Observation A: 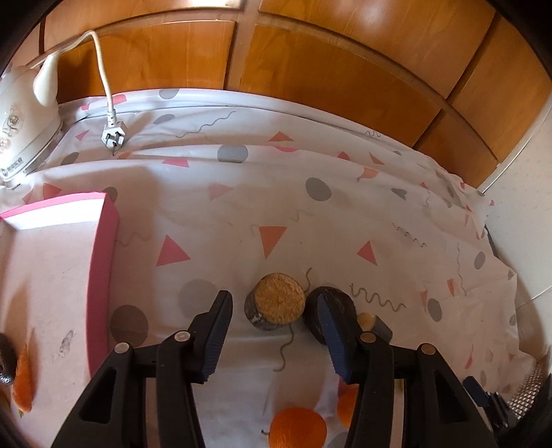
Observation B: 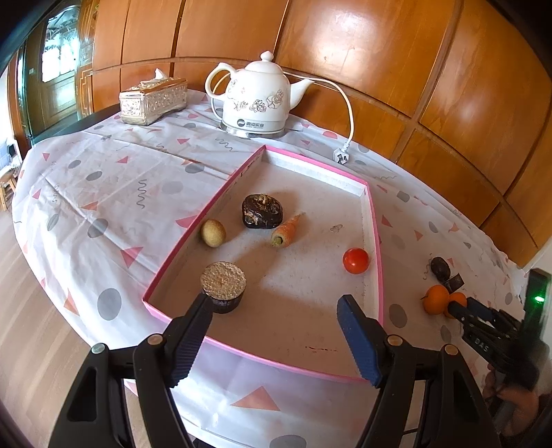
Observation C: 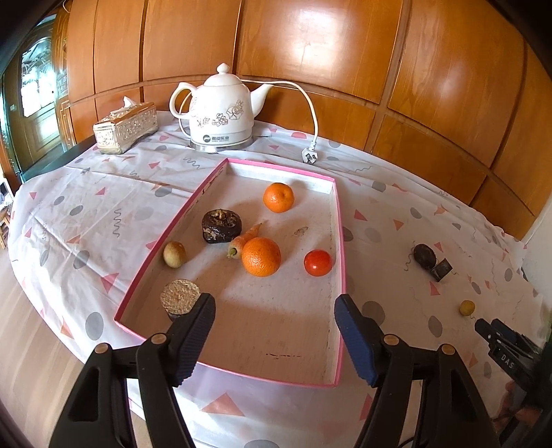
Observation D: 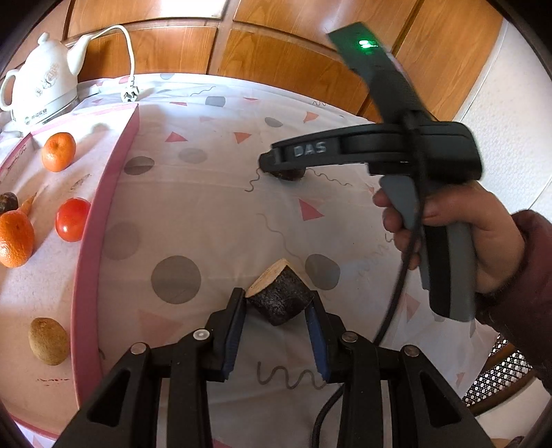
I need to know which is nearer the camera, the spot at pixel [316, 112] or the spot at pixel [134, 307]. spot at pixel [134, 307]
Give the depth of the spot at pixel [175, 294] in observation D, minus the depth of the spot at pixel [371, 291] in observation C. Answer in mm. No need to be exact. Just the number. -114
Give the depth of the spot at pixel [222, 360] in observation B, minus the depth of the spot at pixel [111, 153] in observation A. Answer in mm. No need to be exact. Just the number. -35
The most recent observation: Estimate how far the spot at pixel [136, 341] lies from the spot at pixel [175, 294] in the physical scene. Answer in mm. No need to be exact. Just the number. 36
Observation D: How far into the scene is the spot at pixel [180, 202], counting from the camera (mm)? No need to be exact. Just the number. 149
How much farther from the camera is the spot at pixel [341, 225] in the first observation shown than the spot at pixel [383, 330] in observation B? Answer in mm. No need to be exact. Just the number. 129
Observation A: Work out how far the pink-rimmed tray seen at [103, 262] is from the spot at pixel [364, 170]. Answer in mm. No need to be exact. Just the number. 275
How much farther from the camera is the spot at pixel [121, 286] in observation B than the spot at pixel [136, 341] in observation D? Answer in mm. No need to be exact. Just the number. 69
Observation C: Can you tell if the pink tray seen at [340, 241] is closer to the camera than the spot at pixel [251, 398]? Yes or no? No
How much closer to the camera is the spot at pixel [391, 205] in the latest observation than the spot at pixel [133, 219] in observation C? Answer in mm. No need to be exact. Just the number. 125
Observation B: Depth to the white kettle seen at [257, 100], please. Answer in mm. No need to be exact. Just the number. 346
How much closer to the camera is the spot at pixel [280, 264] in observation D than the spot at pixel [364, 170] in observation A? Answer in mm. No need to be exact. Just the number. 116
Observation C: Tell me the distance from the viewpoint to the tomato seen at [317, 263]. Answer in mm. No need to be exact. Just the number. 209
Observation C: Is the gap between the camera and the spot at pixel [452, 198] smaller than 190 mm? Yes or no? No
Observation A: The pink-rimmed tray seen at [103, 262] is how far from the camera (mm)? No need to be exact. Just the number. 111
